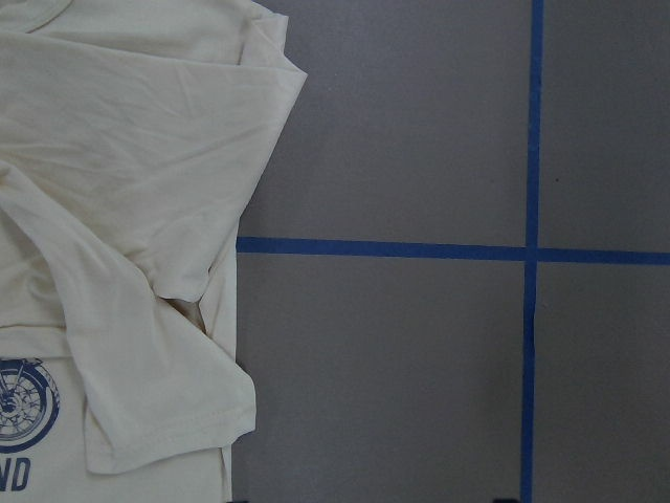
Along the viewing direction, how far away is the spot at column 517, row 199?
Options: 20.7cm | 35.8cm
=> 35.8cm
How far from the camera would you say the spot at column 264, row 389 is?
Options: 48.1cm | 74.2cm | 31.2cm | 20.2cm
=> 31.2cm
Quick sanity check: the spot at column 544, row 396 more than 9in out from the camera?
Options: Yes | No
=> Yes
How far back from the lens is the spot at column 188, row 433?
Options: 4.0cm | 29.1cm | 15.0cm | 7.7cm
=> 29.1cm
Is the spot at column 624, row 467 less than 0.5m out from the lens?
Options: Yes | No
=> Yes
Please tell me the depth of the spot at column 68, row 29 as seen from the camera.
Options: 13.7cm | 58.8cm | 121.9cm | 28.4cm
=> 28.4cm
